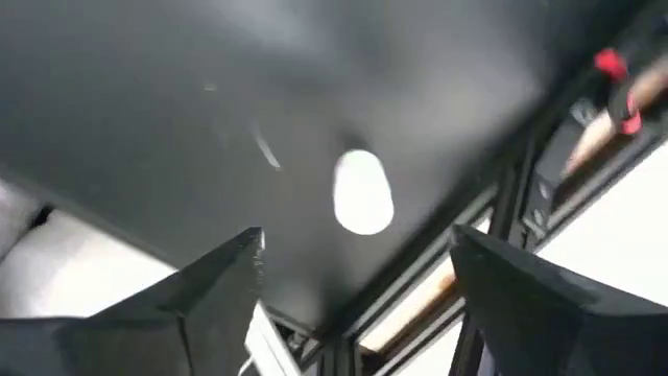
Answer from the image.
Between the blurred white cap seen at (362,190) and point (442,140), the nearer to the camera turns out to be the blurred white cap seen at (362,190).
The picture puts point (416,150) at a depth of 9.8 in.
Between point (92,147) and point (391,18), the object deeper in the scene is point (92,147).
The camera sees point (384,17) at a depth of 8.4 in.
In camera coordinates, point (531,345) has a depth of 2.8 in.
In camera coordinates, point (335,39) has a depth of 8.7 in.
